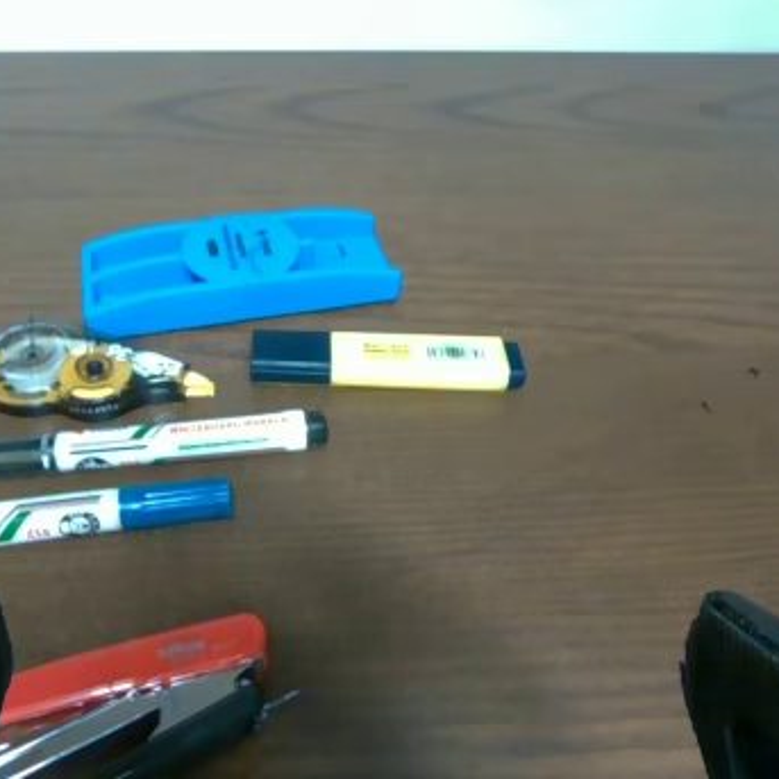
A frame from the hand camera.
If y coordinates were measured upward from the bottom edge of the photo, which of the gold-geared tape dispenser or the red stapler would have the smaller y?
The red stapler.
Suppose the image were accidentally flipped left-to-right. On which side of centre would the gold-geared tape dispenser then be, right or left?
Right.
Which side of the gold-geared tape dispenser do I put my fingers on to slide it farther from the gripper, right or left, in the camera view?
Right.
